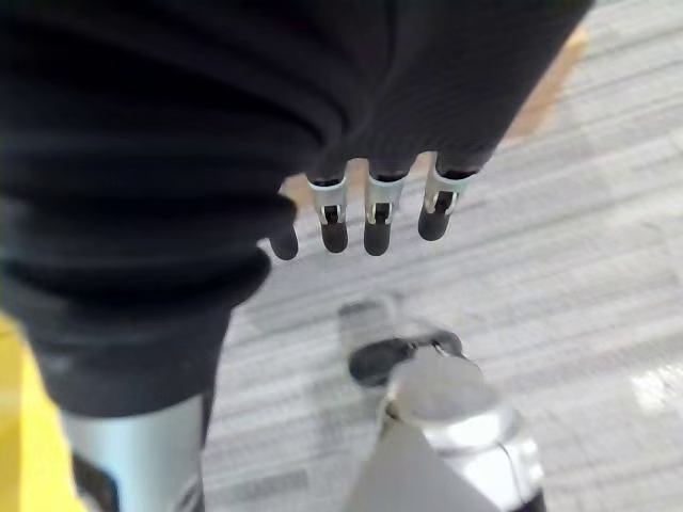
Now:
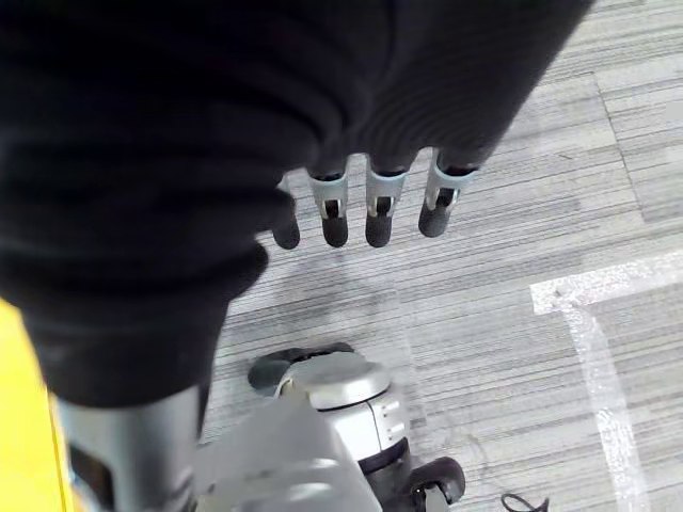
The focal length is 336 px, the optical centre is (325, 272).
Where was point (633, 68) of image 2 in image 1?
out of view
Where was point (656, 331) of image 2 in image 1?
out of view
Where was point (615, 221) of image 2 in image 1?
out of view
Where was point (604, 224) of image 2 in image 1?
out of view
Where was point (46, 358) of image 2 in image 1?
on the gripper
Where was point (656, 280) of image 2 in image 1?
out of view
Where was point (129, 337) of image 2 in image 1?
on the gripper
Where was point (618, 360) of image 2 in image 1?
out of view
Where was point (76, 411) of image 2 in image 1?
on the gripper
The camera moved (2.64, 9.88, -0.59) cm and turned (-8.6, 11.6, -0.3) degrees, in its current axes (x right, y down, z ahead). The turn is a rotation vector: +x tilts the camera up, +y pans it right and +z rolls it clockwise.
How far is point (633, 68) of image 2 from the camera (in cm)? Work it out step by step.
In image 1: out of view, so can't triangulate
Depth by eye ≈ 59.8 cm
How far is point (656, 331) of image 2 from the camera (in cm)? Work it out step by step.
In image 1: out of view, so can't triangulate
Depth by eye ≈ 57.0 cm
